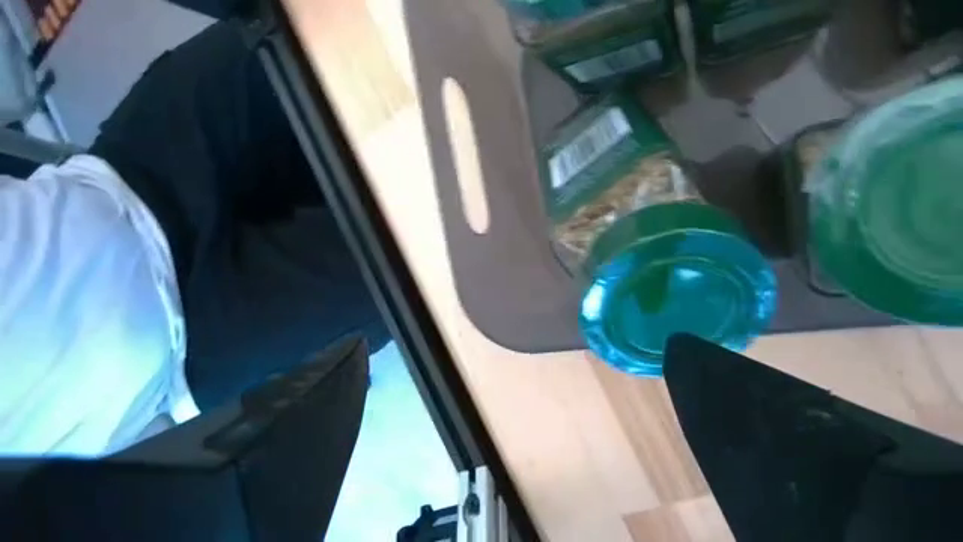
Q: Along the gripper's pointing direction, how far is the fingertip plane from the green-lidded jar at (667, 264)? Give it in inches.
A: 0.5 in
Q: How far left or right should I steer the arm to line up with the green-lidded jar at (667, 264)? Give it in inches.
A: right 1.3 in
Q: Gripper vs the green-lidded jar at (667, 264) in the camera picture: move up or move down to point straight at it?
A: up
